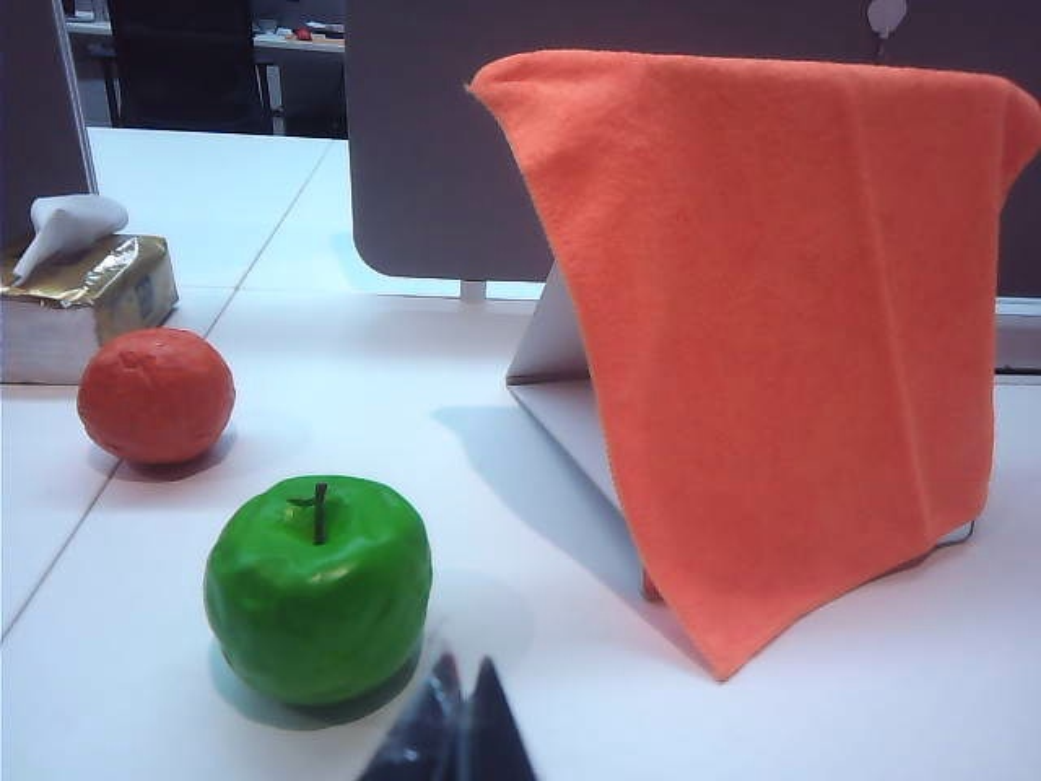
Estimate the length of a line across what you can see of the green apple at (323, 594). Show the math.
True size ≈ 7.8 cm
Edge pixels: (203, 574), (426, 612)
Size in the image = √((426 − 203)² + (612 − 574)²) = 226 px
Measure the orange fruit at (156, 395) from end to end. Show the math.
True size ≈ 7.1 cm
Edge pixels: (156, 327), (156, 466)
Size in the image = 466 − 327 = 139 px
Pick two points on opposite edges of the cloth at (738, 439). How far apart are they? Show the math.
True size ≈ 25.6 cm
Edge pixels: (726, 679), (757, 60)
Size in the image = √((757 − 726)² + (679 − 60)²) = 620 px
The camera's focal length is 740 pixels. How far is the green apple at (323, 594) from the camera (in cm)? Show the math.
Distance = focal length × true size ÷ size in the image = 740 × 7.8 ÷ 226 = 25.5 cm
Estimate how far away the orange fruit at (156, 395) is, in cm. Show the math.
Distance = focal length × true size ÷ size in the image = 740 × 7.1 ÷ 139 = 37.8 cm
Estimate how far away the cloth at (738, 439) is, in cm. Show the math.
Distance = focal length × true size ÷ size in the image = 740 × 25.6 ÷ 620 = 30.6 cm
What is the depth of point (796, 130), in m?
0.317
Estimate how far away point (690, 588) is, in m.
0.315
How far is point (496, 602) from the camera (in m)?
0.331
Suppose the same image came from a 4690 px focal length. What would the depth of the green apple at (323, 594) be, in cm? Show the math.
Distance = focal length × true size ÷ size in the image = 4690 × 7.8 ÷ 226 = 161.9 cm
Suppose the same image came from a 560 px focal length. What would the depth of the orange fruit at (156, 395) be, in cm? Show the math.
Distance = focal length × true size ÷ size in the image = 560 × 7.1 ÷ 139 = 28.6 cm
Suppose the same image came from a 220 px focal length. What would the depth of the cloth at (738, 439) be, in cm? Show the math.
Distance = focal length × true size ÷ size in the image = 220 × 25.6 ÷ 620 = 9.1 cm
